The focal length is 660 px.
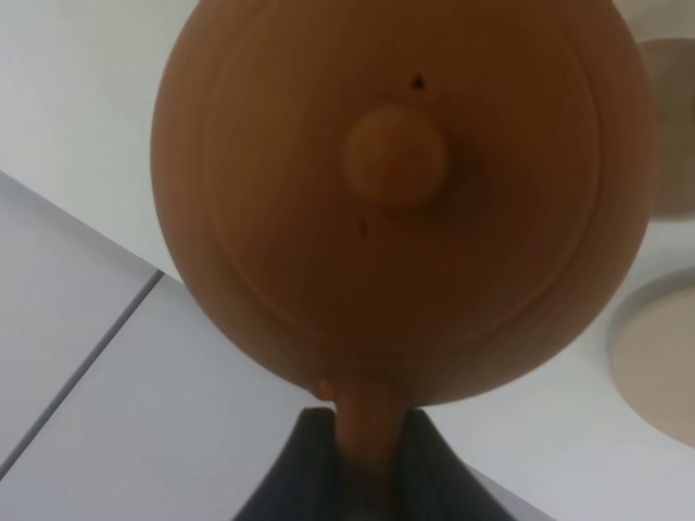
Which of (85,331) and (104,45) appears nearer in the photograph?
(104,45)

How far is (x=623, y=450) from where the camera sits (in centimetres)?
29.0

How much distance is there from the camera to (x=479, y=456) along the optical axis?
0.336 metres

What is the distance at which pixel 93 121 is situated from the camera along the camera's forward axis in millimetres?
264

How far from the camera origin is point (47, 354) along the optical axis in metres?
0.310

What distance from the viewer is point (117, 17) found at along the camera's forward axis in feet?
0.732

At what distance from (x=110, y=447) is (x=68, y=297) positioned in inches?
2.90

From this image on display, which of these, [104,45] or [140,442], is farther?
[140,442]

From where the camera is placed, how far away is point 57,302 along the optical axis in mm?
317

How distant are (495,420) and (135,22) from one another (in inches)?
8.84

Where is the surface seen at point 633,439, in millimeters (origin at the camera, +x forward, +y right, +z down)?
(281, 121, 76)

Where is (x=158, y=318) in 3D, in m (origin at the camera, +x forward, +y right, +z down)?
(0.332, -0.094, 0.030)

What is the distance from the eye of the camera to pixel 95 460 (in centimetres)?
30.6

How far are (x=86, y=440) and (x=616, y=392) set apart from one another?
0.763 feet

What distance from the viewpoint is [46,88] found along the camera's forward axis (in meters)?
0.256

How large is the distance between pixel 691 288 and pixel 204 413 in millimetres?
224

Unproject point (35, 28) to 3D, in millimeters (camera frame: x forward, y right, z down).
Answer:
(235, -110, -81)

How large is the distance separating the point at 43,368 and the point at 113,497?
2.65 inches

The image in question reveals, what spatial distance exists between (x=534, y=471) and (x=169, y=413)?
18.1 centimetres

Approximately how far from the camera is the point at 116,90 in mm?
249

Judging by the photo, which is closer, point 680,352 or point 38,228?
point 680,352
